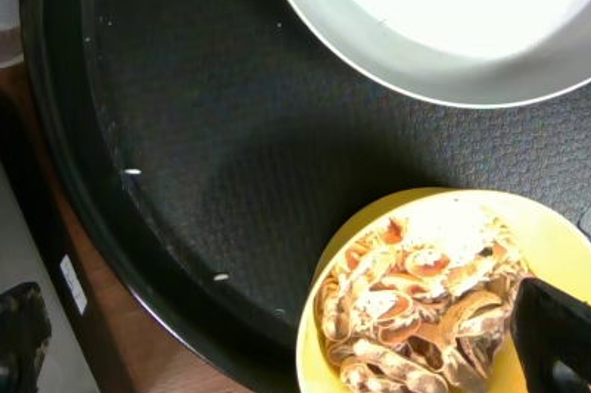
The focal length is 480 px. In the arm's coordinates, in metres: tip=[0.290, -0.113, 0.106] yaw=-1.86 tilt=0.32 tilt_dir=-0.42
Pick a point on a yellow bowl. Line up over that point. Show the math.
Yellow bowl: at (559, 253)
Spot straight below the gripper: (269, 179)
Error right in the picture ≈ 0.113 m
Error up in the picture ≈ -0.023 m
Picture right, in the arm's axes = (cos(yaw), sin(yaw)) = (cos(-1.86), sin(-1.86)) = (-0.285, -0.958)
Picture up, in the arm's axes = (-sin(yaw), cos(yaw)) = (0.958, -0.285)
Move = error right · picture right + error up · picture up = 0.113 · (-0.285, -0.958) + (-0.023) · (0.958, -0.285) = (-0.054, -0.102) m
Target = tip + move = (0.290, -0.113) + (-0.054, -0.102) = (0.236, -0.215) m
Distance to move = √((-0.054)² + (-0.102)²) = 0.115 m
Already lined up (within 0.02 m)? 0.115 ≥ 0.02, so no
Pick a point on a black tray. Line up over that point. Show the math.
Black tray: at (192, 90)
Spot straight below the gripper: (269, 179)
Error right in the picture ≈ -0.033 m
Error up in the picture ≈ 0.038 m
Picture right, in the arm's axes = (cos(yaw), sin(yaw)) = (cos(-1.86), sin(-1.86)) = (-0.285, -0.958)
Picture up, in the arm's axes = (-sin(yaw), cos(yaw)) = (0.958, -0.285)
Move = error right · picture right + error up · picture up = -0.033 · (-0.285, -0.958) + 0.038 · (0.958, -0.285) = (0.046, 0.021) m
Target = tip + move = (0.290, -0.113) + (0.046, 0.021) = (0.336, -0.092) m
Distance to move = √(0.046² + 0.021²) = 0.051 m
Already lined up (within 0.02 m)? 0.051 ≥ 0.02, so no
